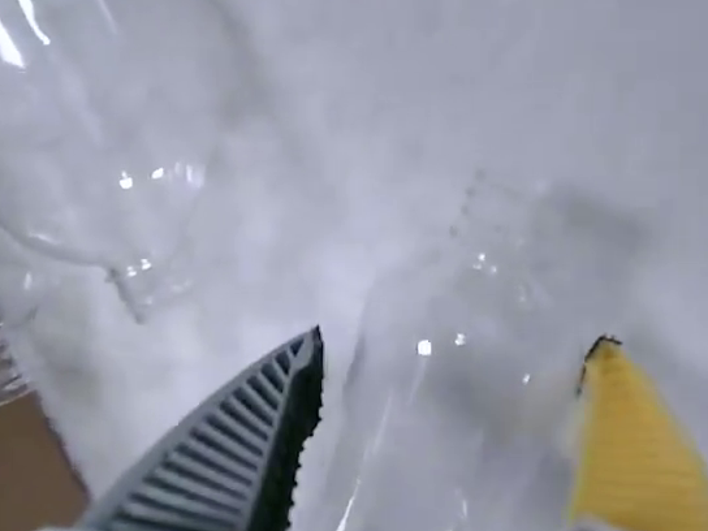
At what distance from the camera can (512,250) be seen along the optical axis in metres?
0.124

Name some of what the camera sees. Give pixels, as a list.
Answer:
- clear bottle (470, 402)

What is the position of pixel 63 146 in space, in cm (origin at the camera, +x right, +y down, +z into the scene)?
(-7.4, -3.0, 15.1)

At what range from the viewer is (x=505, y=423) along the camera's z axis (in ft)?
0.451

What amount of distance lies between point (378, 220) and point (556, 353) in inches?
1.92

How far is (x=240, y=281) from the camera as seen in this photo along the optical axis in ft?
0.486

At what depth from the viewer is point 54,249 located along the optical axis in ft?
0.536

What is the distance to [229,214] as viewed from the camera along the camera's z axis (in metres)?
0.142

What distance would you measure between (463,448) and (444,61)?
9.0 centimetres

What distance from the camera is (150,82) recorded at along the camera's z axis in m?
0.138

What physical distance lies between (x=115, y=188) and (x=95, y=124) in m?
0.016

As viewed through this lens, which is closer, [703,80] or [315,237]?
[703,80]

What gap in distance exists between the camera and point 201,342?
0.159 meters

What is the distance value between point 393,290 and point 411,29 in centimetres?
5.6

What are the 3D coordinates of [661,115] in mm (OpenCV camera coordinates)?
(56, -27, 106)

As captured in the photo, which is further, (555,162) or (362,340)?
(362,340)

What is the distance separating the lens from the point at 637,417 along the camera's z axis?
0.316 feet

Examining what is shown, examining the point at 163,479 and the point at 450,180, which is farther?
the point at 450,180
